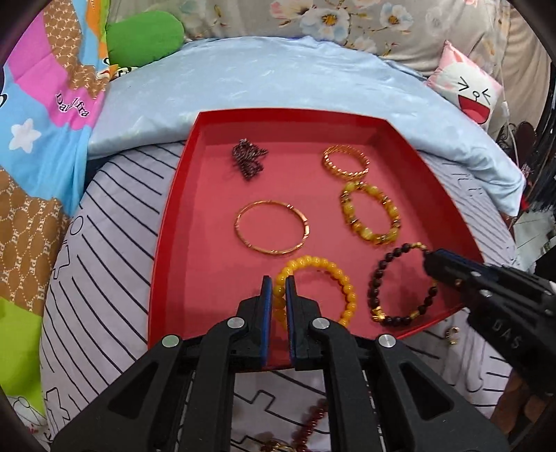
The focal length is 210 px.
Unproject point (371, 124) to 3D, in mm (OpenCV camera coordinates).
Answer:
(123, -133, 239)

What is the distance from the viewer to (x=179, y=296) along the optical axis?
130 millimetres

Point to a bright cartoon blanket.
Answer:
(38, 121)

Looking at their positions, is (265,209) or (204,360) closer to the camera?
(204,360)

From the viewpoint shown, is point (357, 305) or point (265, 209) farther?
point (265, 209)

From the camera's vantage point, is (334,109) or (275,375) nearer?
(275,375)

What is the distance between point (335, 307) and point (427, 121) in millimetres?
413

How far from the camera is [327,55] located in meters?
0.575

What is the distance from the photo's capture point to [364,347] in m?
0.067

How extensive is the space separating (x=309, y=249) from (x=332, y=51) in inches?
33.29

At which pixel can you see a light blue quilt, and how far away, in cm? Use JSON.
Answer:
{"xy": [278, 80], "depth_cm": 31.5}

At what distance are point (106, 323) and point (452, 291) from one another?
297mm

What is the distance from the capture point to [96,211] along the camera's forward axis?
0.570 ft

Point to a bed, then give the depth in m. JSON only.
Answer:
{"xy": [104, 243], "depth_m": 0.154}

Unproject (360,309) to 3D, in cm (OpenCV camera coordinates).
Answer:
(6.1, 6.2, 14.1)

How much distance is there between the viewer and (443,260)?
11.4 centimetres

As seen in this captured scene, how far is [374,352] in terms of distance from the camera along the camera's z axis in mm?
62

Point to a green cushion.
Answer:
(146, 38)

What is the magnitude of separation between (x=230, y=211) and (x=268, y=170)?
65 mm

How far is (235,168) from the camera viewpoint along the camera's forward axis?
0.218m

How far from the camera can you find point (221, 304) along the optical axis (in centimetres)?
13.9
